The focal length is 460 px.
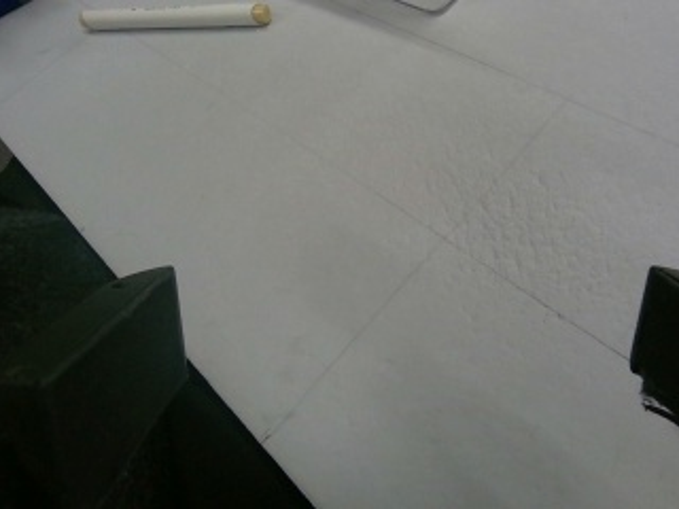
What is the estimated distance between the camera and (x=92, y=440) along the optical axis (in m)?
0.065

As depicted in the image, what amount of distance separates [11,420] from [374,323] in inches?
5.44

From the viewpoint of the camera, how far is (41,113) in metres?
0.305

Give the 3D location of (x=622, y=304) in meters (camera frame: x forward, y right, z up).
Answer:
(0.163, 0.104, -0.018)

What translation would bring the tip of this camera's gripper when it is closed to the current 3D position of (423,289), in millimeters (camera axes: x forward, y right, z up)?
(74, 19, -8)

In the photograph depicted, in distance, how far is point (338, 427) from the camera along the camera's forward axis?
0.170 m

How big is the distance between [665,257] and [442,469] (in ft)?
0.374

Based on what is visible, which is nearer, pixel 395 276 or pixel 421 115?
pixel 395 276

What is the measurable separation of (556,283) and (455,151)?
0.251 ft

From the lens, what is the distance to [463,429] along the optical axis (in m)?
0.159

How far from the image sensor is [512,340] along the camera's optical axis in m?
0.168

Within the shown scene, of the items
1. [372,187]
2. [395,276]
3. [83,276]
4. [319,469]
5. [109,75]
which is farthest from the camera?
[109,75]

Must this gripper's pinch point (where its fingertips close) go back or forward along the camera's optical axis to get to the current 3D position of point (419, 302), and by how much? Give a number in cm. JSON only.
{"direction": "forward", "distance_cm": 7.2}

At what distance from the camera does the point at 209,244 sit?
0.224m

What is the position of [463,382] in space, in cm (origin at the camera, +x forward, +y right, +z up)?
(16.6, 4.5, -4.7)

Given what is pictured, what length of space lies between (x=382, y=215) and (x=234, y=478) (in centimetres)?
12.1

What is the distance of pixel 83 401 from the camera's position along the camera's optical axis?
0.208ft

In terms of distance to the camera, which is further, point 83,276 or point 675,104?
point 83,276

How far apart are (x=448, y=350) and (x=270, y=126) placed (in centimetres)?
15.2

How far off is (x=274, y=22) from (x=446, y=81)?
12.5 centimetres

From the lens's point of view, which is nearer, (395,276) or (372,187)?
(395,276)

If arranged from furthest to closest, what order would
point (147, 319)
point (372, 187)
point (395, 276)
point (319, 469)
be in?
point (372, 187) → point (395, 276) → point (319, 469) → point (147, 319)

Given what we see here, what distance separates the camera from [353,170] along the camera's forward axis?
0.221 m

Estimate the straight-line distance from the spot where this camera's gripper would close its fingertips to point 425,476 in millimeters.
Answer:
83

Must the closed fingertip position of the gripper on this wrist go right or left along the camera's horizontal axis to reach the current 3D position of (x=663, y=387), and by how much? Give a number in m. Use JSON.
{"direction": "right", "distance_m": 0.047}

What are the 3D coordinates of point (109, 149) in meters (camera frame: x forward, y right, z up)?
(0.273, -0.133, 0.061)

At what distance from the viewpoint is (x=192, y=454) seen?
18.1 cm
